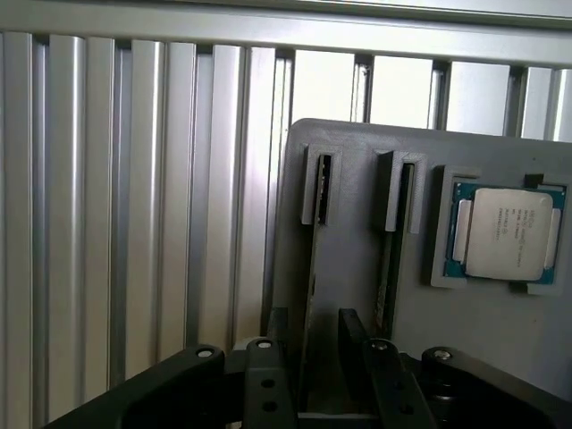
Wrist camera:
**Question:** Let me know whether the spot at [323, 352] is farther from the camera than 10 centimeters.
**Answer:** Yes.

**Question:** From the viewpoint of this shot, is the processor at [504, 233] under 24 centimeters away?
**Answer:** Yes.

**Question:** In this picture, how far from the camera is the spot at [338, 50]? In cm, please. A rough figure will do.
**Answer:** 18 centimeters.

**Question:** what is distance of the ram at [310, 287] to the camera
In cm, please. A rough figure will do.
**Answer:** 15 centimeters.

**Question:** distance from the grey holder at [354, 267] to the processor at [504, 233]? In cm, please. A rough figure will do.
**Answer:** 7 centimeters.

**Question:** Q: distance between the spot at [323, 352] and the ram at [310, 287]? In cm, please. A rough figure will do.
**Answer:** 5 centimeters.

